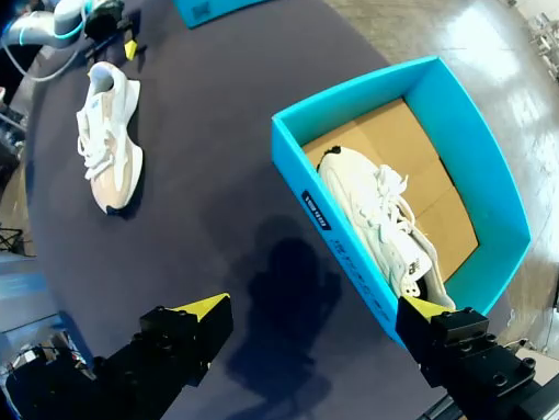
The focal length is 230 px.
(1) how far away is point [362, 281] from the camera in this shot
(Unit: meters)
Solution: 0.275 m
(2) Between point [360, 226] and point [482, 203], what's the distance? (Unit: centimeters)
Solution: 27.4 cm
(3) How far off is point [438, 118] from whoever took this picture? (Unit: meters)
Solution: 0.316 m
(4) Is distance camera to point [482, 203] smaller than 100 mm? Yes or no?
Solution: No
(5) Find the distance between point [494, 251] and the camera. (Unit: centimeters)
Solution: 28.9 cm
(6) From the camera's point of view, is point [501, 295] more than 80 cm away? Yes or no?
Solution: No
